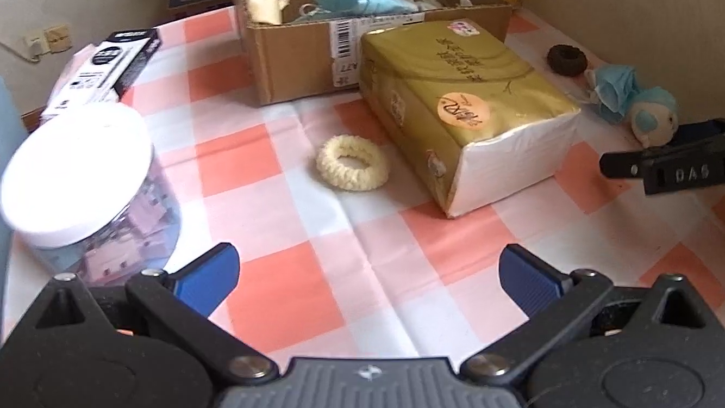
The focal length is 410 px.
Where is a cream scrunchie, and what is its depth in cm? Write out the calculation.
Location: (352, 162)
Edge pixels: (313, 157), (390, 169)
Apparent span = √((390 - 313)² + (169 - 157)²) = 78 px
Actual span ≈ 4.9 cm
Distance = focal length × actual span / apparent span = 410 × 4.9 / 78 = 25.8 cm
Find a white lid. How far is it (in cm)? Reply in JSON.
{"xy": [78, 178], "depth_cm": 16.4}
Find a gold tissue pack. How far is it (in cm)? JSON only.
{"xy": [460, 107], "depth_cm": 21.6}
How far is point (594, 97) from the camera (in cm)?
30.6
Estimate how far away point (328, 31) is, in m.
0.281
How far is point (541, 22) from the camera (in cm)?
45.5
